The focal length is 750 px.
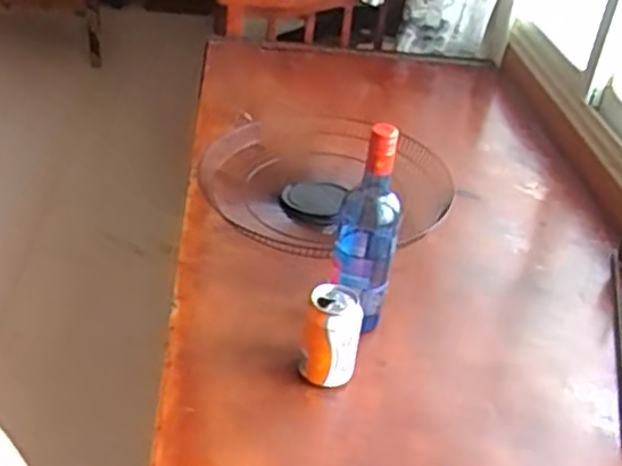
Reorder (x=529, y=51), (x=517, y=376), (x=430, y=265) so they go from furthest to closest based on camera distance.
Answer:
(x=529, y=51) → (x=430, y=265) → (x=517, y=376)

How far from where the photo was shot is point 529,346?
1.022 metres

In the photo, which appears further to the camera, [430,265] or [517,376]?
[430,265]

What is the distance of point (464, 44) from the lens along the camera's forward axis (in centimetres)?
184.7

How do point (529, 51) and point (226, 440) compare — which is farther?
point (529, 51)

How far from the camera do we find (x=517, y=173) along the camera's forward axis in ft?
4.765

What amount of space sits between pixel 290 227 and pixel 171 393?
1.247ft

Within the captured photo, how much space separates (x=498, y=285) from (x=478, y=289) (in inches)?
1.77

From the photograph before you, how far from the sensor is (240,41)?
204.0 centimetres

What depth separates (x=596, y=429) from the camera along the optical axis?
2.980 ft

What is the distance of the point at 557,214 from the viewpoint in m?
1.343

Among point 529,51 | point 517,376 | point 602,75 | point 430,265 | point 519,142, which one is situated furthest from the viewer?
point 529,51

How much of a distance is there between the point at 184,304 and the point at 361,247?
25.1 centimetres

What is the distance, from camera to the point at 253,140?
1.363 m

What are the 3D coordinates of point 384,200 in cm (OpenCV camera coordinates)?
(8.9, -3.9, 90.6)

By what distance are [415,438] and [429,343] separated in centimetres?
15.4

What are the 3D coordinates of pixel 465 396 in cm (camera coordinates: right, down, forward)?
(19.0, 20.1, 92.2)

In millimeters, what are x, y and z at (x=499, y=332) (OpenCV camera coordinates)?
(261, 137, 1033)

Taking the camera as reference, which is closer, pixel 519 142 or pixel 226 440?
pixel 226 440

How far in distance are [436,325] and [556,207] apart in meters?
0.476

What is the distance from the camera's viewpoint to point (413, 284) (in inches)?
42.69

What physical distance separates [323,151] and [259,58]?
671mm

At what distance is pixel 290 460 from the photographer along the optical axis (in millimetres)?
816
